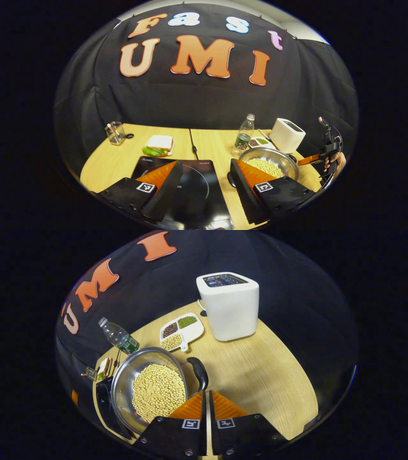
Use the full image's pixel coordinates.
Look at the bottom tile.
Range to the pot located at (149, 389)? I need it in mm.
232
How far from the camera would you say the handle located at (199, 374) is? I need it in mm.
160
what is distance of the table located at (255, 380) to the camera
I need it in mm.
187
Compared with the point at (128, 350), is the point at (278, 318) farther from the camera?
Yes.
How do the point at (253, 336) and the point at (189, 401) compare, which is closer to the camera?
point at (189, 401)
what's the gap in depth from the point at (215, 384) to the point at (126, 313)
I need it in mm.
236
